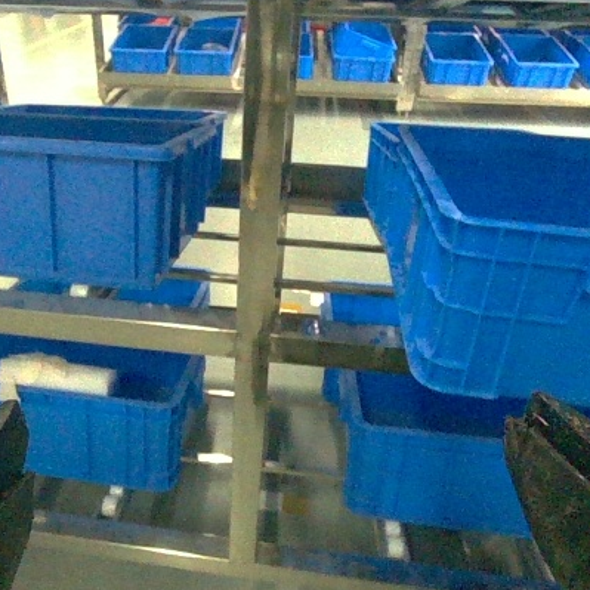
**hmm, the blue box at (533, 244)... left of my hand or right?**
right

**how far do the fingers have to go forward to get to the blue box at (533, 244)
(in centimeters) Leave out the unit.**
33.1

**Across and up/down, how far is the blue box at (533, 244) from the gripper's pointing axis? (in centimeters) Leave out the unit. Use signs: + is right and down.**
23.0, 14.3

